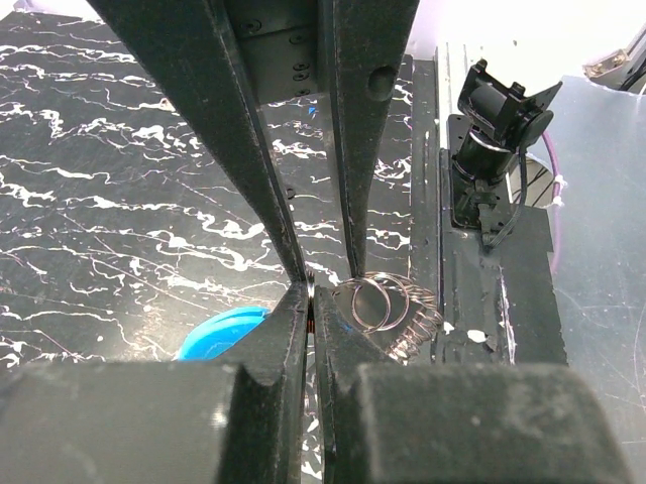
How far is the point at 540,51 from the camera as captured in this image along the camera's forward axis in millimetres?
356

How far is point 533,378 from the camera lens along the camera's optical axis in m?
0.033

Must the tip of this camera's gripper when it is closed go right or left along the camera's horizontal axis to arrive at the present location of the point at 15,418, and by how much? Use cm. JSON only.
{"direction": "left", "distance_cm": 2.2}

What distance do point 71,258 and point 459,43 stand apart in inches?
26.34

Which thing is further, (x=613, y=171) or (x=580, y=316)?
(x=613, y=171)

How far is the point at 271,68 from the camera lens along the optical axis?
0.112m

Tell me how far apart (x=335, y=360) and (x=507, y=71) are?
1.304 ft

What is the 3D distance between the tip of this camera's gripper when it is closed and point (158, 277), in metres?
0.305

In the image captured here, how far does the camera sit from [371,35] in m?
0.091

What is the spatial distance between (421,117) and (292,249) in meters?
0.504

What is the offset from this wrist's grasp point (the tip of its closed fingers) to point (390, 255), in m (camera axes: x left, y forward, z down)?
(-0.084, 0.286, -0.007)

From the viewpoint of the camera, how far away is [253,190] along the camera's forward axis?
0.119 metres

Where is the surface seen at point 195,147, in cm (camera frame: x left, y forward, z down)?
(15.7, 51.4, -12.7)

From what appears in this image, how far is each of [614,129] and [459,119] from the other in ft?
0.765

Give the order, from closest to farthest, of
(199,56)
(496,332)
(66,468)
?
1. (66,468)
2. (199,56)
3. (496,332)

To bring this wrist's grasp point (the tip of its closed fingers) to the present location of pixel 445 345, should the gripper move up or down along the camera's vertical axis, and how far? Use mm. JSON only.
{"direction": "down", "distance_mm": 80}

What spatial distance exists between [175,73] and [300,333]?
0.069 metres

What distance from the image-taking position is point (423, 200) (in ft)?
1.601

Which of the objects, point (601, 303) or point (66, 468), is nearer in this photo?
point (66, 468)

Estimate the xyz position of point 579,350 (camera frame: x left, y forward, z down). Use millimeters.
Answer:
(-259, 383, 103)

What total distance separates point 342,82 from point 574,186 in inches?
20.64

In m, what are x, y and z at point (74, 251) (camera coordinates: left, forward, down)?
(0.260, 0.422, 0.007)

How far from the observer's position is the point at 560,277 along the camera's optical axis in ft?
1.406

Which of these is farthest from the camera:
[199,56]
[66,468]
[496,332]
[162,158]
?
[162,158]

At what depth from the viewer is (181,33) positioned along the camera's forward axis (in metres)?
0.081

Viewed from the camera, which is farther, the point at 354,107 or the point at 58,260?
the point at 58,260

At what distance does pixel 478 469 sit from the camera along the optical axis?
29 millimetres
